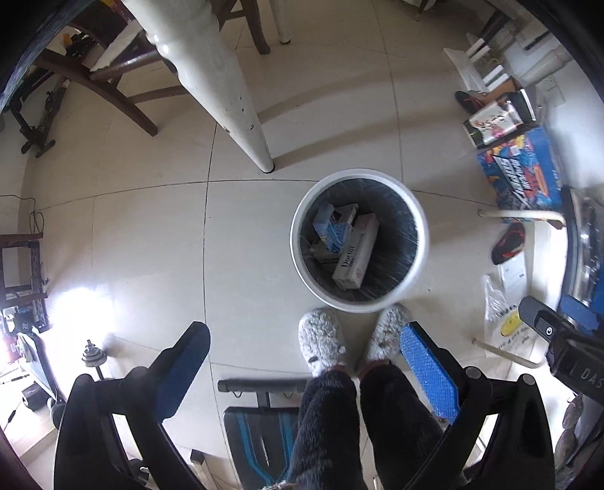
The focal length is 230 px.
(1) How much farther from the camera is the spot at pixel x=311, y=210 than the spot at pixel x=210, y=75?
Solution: 22.7 centimetres
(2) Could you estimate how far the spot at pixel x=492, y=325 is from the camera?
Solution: 57.6 centimetres
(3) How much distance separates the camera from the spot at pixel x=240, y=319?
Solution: 66.6 centimetres
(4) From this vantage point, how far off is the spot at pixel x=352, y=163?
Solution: 63.5 centimetres
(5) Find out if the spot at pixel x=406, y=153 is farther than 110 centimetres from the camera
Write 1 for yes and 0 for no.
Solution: 0
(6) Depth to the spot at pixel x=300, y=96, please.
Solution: 62.3 centimetres
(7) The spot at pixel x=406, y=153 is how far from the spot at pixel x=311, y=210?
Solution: 44.9 centimetres
